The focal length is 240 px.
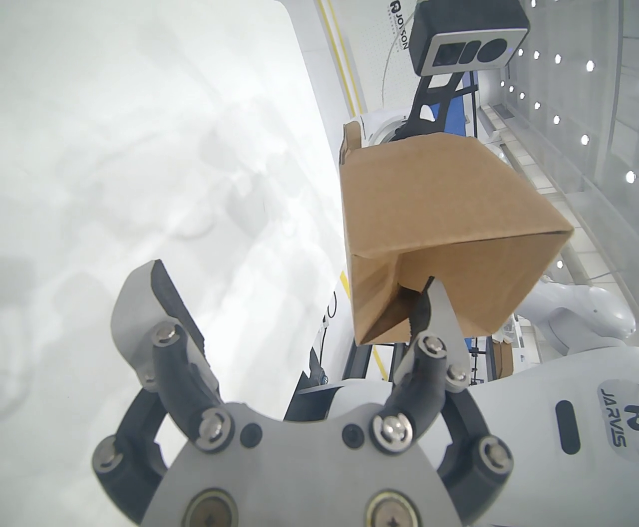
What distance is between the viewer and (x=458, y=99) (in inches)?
85.57

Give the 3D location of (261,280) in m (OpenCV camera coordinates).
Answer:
(-0.070, 0.020, 0.384)

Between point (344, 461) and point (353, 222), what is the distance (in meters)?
0.083

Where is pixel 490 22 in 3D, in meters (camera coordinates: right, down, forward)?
(0.113, -0.149, 0.128)

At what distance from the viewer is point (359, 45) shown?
2.263 meters

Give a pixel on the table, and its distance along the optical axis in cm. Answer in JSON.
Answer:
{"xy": [125, 149], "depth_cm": 21.5}

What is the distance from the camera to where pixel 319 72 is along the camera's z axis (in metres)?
2.001

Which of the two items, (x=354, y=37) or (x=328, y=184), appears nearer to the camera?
(x=328, y=184)

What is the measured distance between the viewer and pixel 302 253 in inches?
19.68

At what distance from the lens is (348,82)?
2502 millimetres

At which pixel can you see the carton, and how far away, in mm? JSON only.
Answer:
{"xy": [439, 199], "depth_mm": 100}

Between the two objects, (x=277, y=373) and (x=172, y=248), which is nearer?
(x=172, y=248)

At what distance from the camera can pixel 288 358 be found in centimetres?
43.8

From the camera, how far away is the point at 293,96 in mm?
482

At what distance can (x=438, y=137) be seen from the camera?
14.4cm

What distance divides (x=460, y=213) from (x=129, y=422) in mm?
137

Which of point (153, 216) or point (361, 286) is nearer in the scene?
point (361, 286)

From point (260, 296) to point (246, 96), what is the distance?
313 millimetres

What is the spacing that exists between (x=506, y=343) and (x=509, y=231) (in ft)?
6.859
